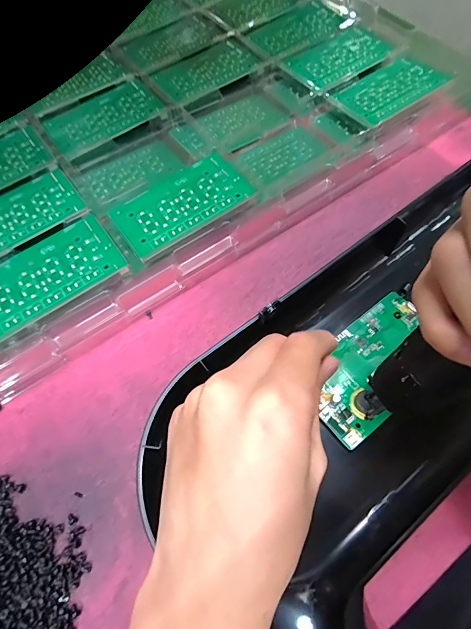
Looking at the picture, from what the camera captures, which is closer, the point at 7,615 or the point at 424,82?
the point at 7,615

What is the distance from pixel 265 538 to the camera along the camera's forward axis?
14.0 centimetres

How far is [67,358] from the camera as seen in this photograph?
0.879 feet

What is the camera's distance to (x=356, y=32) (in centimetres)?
40.9

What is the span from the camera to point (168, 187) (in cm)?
31.2

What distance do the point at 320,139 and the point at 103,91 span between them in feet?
0.72

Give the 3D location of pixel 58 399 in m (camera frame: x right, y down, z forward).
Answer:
(-0.121, 0.058, 0.259)

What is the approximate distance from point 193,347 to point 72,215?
14.4cm

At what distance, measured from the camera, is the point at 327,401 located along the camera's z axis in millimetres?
239

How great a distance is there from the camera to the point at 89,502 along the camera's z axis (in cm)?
23.1

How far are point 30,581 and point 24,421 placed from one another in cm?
9.2

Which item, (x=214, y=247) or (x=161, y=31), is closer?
(x=214, y=247)

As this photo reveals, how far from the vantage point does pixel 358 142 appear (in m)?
0.34

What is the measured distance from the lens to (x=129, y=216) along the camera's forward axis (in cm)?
30.0

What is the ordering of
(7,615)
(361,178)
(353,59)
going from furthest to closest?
(353,59) → (361,178) → (7,615)

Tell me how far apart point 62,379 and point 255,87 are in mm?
338

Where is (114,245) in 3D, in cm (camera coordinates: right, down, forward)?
(-9.1, -5.1, 28.5)

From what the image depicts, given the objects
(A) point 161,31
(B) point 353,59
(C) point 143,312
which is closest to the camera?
(C) point 143,312

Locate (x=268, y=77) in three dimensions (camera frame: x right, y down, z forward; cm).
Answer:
(3.5, -24.7, 39.6)

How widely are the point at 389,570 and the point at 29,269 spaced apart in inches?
12.03

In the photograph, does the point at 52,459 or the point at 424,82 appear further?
the point at 424,82

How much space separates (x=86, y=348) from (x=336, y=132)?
11.57 inches
